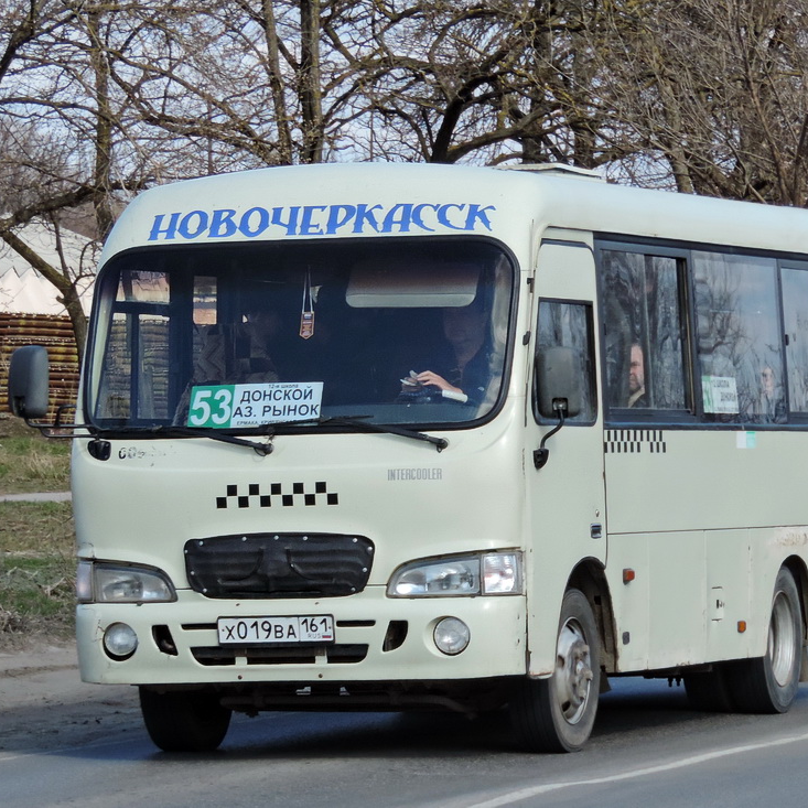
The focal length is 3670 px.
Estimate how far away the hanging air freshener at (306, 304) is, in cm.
1737.5
